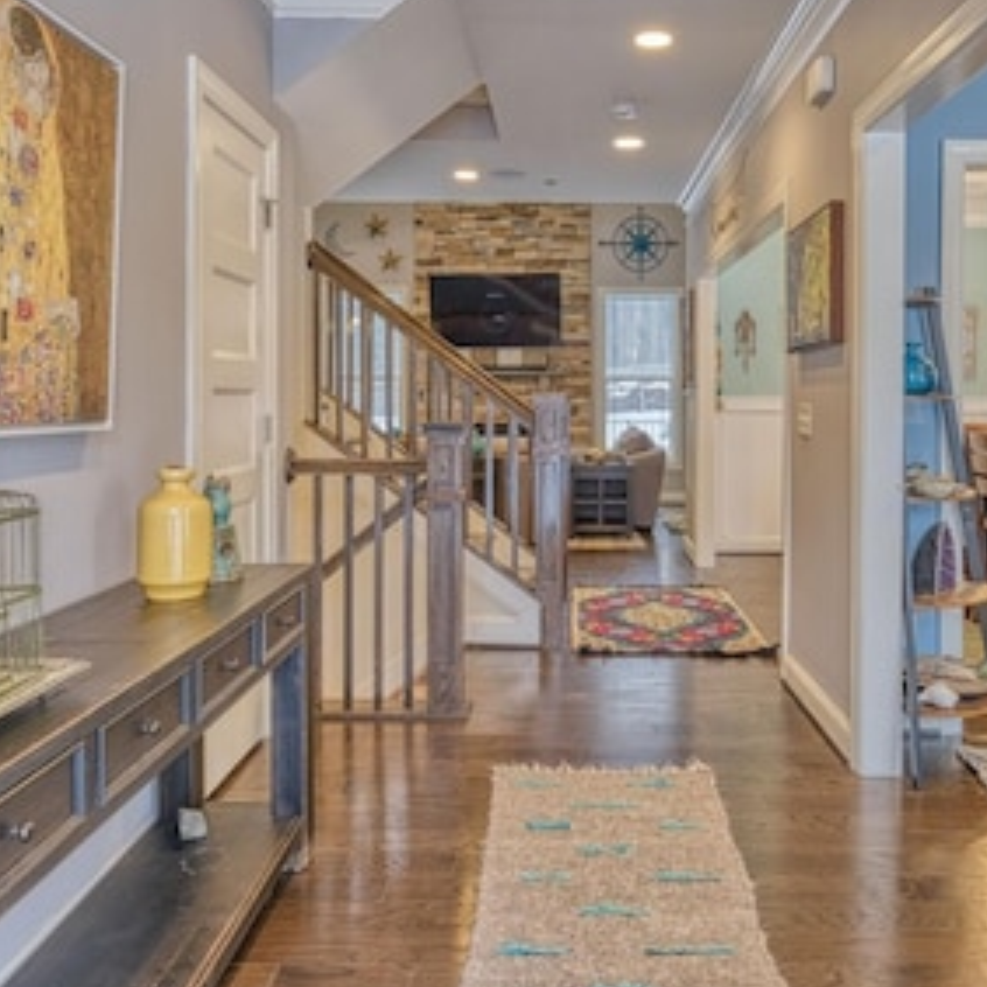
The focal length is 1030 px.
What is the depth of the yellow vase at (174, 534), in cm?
223.4
